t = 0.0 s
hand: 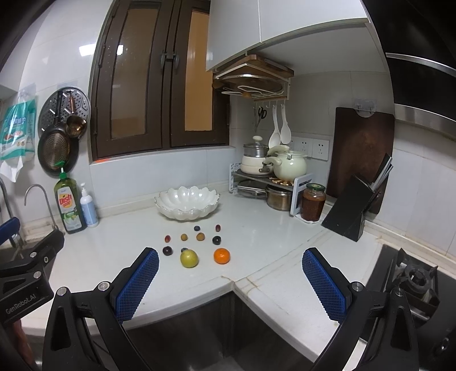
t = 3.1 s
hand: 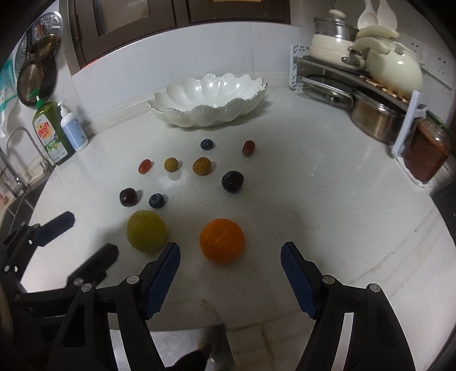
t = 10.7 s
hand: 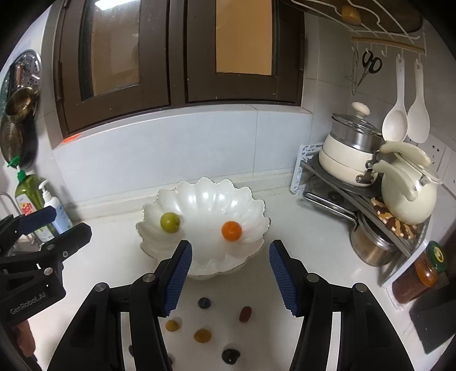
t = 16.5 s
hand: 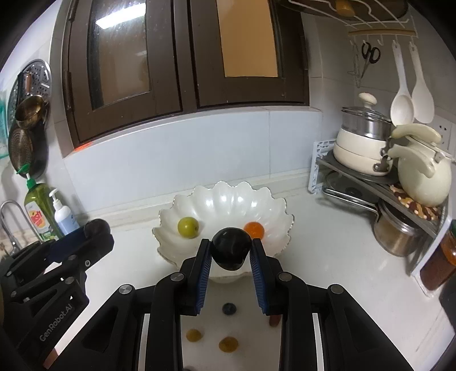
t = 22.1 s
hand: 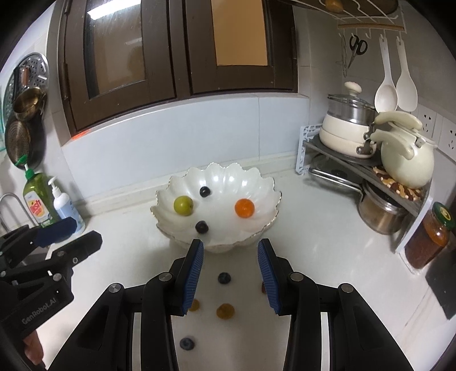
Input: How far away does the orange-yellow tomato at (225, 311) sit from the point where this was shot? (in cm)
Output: 22.3 centimetres
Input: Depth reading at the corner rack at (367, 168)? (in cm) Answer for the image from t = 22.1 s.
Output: 32.0 centimetres
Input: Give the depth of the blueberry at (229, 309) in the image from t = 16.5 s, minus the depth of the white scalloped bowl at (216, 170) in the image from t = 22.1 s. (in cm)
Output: -25.3 centimetres
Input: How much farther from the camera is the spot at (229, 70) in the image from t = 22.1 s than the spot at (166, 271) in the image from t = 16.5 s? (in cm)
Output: 9.6 centimetres
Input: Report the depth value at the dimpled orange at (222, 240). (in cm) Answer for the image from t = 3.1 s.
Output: 15.7 centimetres
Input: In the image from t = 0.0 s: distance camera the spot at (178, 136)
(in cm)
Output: 84.3 centimetres
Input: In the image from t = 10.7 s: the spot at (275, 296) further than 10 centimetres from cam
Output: yes
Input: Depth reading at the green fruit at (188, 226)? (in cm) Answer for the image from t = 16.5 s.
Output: 36.7 centimetres
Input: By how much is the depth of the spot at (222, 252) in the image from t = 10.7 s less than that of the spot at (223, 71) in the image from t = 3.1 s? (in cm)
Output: 9.6 centimetres
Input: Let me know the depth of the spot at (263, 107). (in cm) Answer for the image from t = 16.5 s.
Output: 44.2 centimetres
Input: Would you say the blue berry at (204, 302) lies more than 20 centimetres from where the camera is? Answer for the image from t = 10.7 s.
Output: yes
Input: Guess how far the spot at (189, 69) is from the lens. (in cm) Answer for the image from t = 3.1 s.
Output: 42.7 centimetres
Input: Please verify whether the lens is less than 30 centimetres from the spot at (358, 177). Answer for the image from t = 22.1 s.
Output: no
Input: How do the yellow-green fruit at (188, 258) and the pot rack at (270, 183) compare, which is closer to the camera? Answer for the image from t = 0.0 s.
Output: the yellow-green fruit
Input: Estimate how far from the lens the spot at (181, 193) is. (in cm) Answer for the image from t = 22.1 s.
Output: 45.3 centimetres
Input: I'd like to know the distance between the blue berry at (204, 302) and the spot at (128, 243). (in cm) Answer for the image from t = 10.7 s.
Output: 24.2 centimetres
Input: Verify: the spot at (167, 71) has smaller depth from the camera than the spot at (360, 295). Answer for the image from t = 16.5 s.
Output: no
